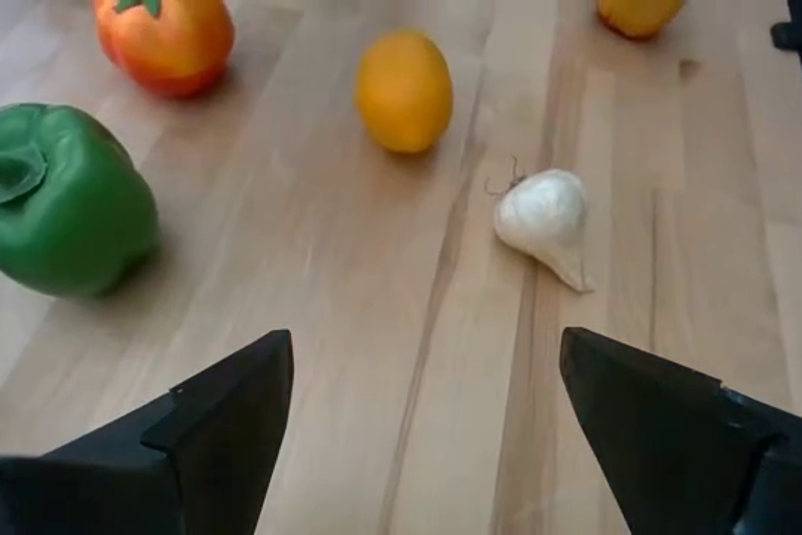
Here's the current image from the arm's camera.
The bright yellow lemon seen at (403, 80) has a width of 5 cm.
